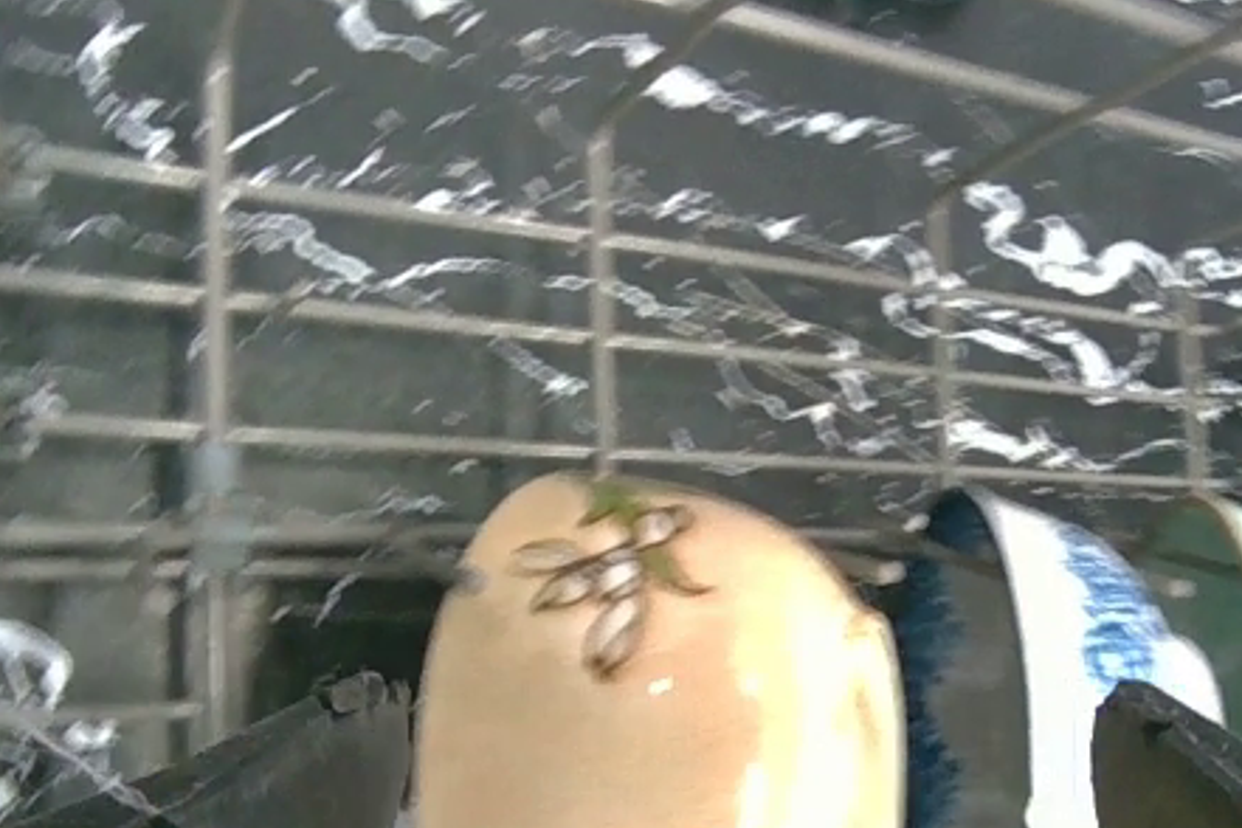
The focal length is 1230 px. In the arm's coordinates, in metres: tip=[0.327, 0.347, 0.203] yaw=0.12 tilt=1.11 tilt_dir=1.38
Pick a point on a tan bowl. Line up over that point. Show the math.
Tan bowl: at (657, 781)
Spot straight below the gripper: (570, 716)
Error right in the picture ≈ 0.014 m
Error up in the picture ≈ -0.011 m
Picture right, in the arm's axes = (cos(yaw), sin(yaw)) = (cos(0.12), sin(0.12)) = (0.993, 0.120)
Picture up, in the arm's axes = (-sin(yaw), cos(yaw)) = (-0.120, 0.993)
Move = error right × picture right + error up × picture up = 0.014 × (0.993, 0.120) + (-0.011) × (-0.120, 0.993) = (0.015, -0.009) m
New position = tip + move = (0.327, 0.347) + (0.015, -0.009) = (0.342, 0.338) m
Distance to move = √(0.015² + (-0.009)²) = 0.017 m
Lined up to begin with (within 0.02 m)? 0.017 < 0.02, so yes
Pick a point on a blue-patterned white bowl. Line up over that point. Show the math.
Blue-patterned white bowl: at (1023, 640)
Spot straight below the gripper: (570, 716)
Error right in the picture ≈ 0.096 m
Error up in the picture ≈ 0.016 m
Picture right, in the arm's axes = (cos(yaw), sin(yaw)) = (cos(0.12), sin(0.12)) = (0.993, 0.120)
Picture up, in the arm's axes = (-sin(yaw), cos(yaw)) = (-0.120, 0.993)
Move = error right × picture right + error up × picture up = 0.096 × (0.993, 0.120) + 0.016 × (-0.120, 0.993) = (0.093, 0.027) m
New position = tip + move = (0.327, 0.347) + (0.093, 0.027) = (0.420, 0.374) m
Distance to move = √(0.093² + 0.027²) = 0.097 m
Lined up to begin with (within 0.02 m)? 0.097 ≥ 0.02, so no
